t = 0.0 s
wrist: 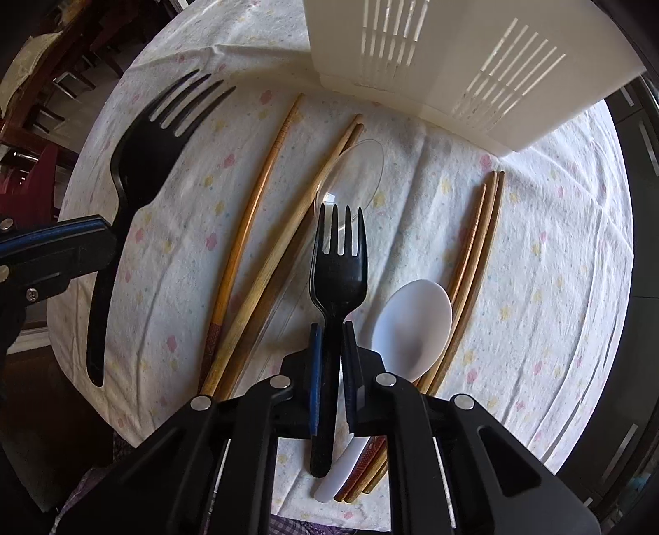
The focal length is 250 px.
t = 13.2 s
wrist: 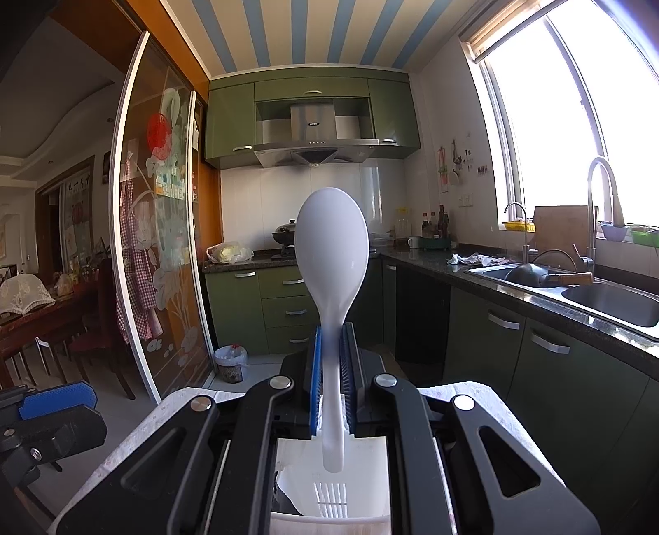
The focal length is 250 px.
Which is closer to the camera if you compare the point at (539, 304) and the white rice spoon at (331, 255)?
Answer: The white rice spoon at (331, 255)
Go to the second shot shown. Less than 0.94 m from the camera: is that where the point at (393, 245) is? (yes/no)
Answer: No
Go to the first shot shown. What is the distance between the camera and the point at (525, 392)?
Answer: 0.16 m
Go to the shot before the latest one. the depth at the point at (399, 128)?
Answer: 0.16 m
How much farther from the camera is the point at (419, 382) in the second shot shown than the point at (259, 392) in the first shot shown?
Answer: 1.17 m
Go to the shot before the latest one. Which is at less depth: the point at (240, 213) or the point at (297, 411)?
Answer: The point at (297, 411)
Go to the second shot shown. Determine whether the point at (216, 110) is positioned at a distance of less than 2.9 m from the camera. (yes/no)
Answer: Yes
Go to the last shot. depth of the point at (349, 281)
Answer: 0.12 m
